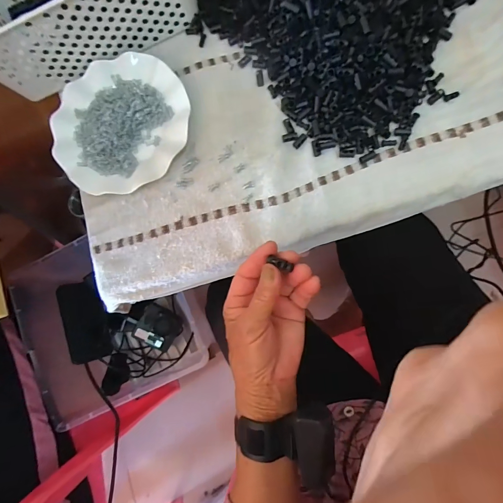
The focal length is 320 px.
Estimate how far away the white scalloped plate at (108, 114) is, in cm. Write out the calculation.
Edges: (125, 52), (124, 194)
Physical span ≈ 18.5 cm
Apparent span = √((125 − 124)² + (194 − 52)²) = 142 px
Distance = focal length × physical span ÷ apparent span = 320 × 18.5 ÷ 142 = 41.7 cm
